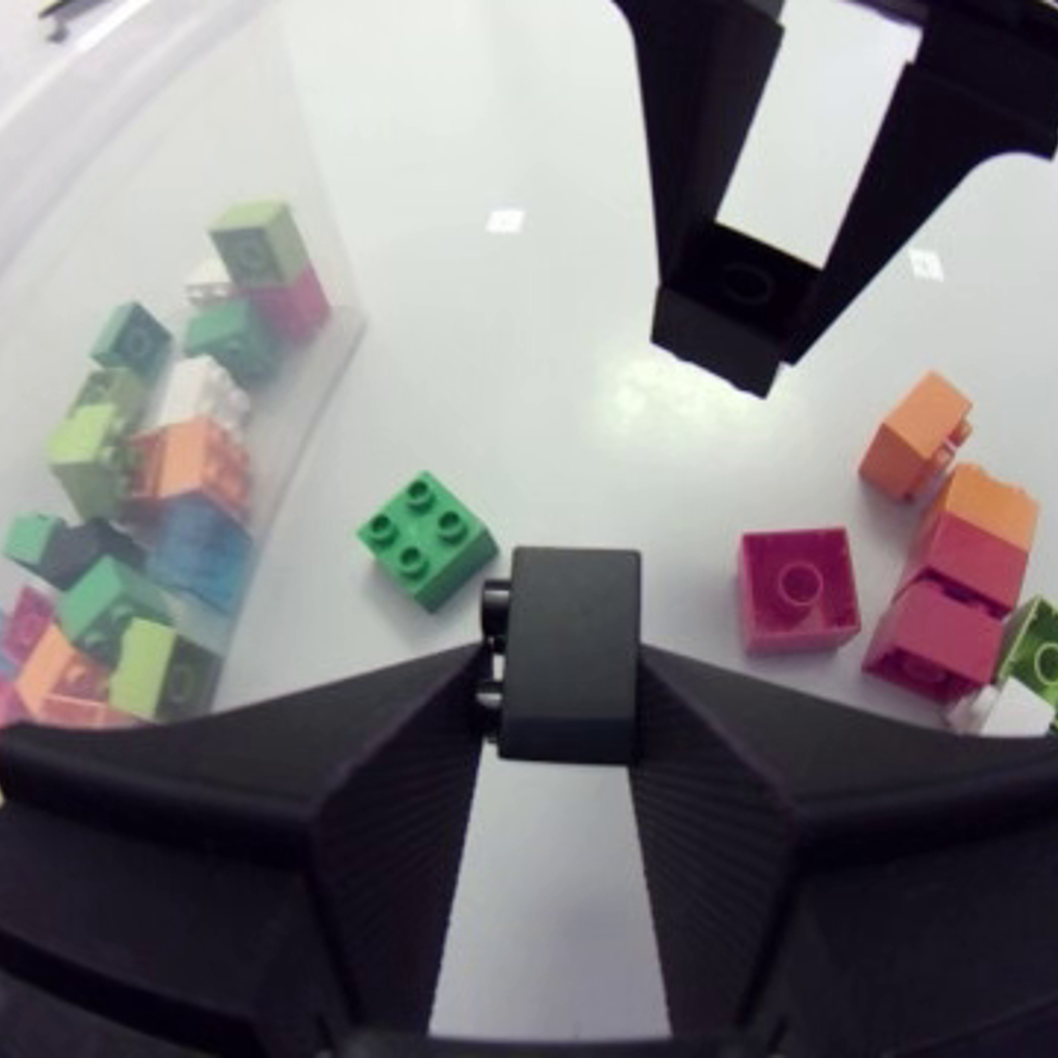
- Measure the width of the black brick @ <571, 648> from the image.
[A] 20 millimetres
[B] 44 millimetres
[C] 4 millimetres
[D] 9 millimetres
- A
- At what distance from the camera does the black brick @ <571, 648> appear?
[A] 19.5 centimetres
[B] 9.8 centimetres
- B
